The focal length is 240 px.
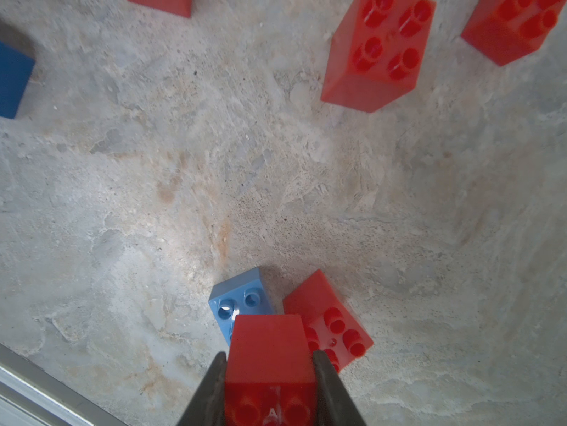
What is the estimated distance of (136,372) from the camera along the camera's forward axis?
149 millimetres

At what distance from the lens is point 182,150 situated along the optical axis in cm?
13.5

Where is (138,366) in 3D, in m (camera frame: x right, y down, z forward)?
(-0.096, 0.095, 0.148)

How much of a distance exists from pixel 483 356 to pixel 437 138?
15.4cm

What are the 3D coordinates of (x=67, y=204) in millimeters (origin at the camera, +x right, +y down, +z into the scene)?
(-124, -4, 130)

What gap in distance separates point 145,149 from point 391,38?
130mm

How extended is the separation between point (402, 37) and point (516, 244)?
15.5cm

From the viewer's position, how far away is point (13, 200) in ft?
0.41

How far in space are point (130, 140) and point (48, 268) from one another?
88mm

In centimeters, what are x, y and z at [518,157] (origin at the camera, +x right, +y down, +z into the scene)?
(14.9, -3.3, 16.3)

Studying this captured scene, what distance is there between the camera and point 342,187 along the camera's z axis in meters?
0.15

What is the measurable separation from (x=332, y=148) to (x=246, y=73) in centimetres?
6.3

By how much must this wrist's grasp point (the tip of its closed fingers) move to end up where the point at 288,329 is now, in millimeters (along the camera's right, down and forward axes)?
(7, -7, 10)

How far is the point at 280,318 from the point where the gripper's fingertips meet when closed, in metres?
0.02

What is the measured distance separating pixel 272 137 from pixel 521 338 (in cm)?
22.8

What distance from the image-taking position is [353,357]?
0.393 feet

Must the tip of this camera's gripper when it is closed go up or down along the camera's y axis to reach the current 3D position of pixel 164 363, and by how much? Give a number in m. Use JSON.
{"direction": "down", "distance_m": 0.038}

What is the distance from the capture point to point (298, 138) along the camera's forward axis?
143 millimetres

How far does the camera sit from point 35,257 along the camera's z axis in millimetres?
132

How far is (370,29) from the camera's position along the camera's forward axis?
10.4cm

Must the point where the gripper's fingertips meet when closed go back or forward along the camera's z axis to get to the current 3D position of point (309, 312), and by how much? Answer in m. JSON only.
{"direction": "forward", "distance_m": 0.034}

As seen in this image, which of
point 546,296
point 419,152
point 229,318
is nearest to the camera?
point 229,318

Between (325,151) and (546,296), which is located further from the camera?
(546,296)

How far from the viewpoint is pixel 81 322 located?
5.51 inches

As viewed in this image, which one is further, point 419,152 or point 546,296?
point 546,296

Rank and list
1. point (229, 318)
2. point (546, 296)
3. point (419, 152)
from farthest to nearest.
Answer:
point (546, 296)
point (419, 152)
point (229, 318)

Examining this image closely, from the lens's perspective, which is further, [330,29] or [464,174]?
[464,174]
